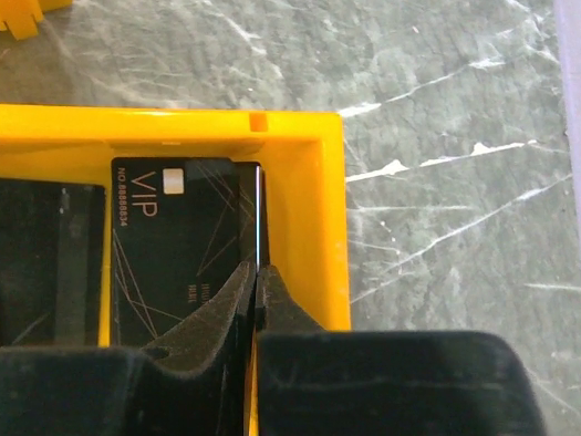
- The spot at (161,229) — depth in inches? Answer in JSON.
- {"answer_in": 7.5}
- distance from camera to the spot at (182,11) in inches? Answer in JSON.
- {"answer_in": 8.6}
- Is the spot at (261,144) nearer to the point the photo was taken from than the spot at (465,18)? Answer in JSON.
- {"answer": true}
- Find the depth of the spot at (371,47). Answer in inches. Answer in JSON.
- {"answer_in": 10.4}
